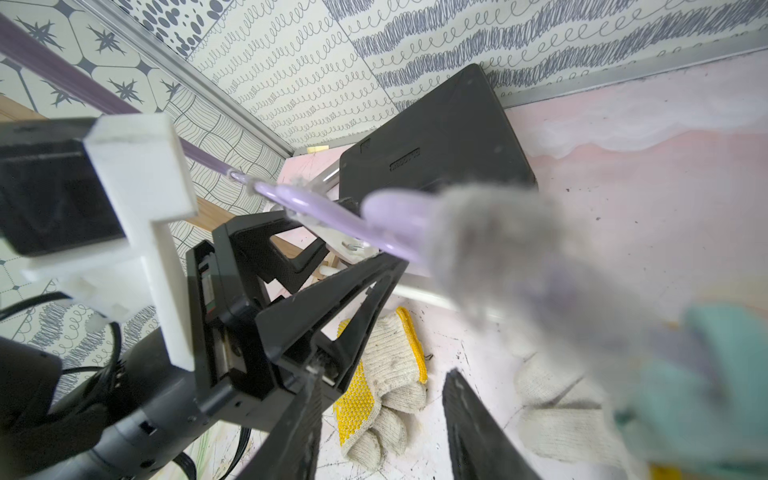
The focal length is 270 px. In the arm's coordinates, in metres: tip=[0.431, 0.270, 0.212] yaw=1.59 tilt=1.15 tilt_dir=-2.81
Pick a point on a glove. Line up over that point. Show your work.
Glove: pixel (388, 382)
Spot straight below the gripper: (509, 413)
Error right in the image ≈ -0.111 m
Error up in the image ≈ 0.026 m
Image right, in the arm's axes = (cos(yaw), sin(yaw)) = (cos(1.59), sin(1.59)) = (-0.019, 1.000)
Image up, in the arm's axes = (-sin(yaw), cos(yaw)) = (-1.000, -0.019)
Move = error right * image right + error up * image up = -0.111 * (-0.019, 1.000) + 0.026 * (-1.000, -0.019) = (-0.024, -0.111) m
Target = tip + move = (0.431, 0.270) + (-0.024, -0.111) = (0.407, 0.159) m
Length of the move = sqrt((-0.024)^2 + (-0.111)^2) = 0.114 m
Lined up before the move (within 0.02 m)? 0.114 >= 0.02, so no
